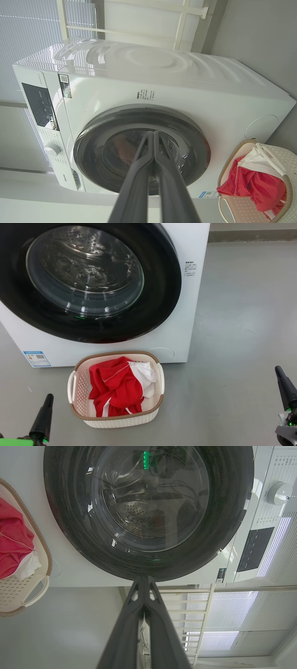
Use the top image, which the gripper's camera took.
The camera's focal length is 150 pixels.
spatial distance the clothes @ (253, 184) to the door @ (142, 117): 381 mm
the dial @ (51, 149) depth estimate: 505 mm
the door @ (142, 117) observed depth: 395 mm
nearer to lens (pixel (164, 67) / pixel (215, 106)): pixel (215, 106)
less depth (the clothes @ (253, 184) vs pixel (4, 28)): the clothes @ (253, 184)
closer to viewer pixel (173, 80) vs pixel (222, 45): pixel (173, 80)
pixel (173, 80)–pixel (164, 67) distance: 123 mm
